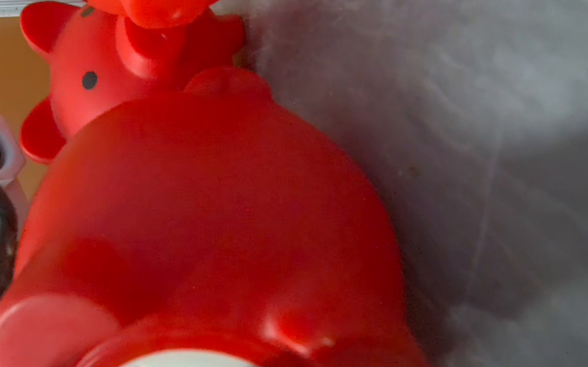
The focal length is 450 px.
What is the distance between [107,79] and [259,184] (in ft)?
0.401

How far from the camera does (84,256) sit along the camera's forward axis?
7.1 centimetres

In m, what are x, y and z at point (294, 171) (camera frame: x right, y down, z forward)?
(-0.001, -0.002, 0.097)

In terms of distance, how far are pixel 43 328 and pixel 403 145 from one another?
0.090 metres

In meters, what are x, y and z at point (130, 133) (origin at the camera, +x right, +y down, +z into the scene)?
(-0.037, -0.010, 0.094)

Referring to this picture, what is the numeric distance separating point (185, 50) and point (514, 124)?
142mm

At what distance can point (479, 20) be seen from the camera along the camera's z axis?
9.3 cm

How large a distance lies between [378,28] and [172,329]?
0.089 metres

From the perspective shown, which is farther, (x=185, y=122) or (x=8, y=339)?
(x=185, y=122)

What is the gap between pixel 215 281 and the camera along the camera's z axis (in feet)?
0.257

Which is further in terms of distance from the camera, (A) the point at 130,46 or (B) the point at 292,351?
(A) the point at 130,46

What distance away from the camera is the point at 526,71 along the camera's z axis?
0.086 m

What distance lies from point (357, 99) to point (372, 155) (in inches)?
0.65

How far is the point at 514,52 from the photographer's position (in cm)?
8.7

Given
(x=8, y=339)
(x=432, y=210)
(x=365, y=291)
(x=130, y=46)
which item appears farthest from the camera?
(x=130, y=46)

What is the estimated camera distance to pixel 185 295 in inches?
2.99

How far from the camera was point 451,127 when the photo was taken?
4.07 inches

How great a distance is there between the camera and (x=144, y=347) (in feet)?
0.242

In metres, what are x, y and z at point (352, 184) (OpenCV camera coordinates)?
(0.012, 0.000, 0.107)

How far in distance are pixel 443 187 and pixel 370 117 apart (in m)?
0.032

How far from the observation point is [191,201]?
8.4 cm

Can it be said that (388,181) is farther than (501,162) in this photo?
Yes

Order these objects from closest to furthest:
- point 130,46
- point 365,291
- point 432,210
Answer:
point 365,291 → point 432,210 → point 130,46
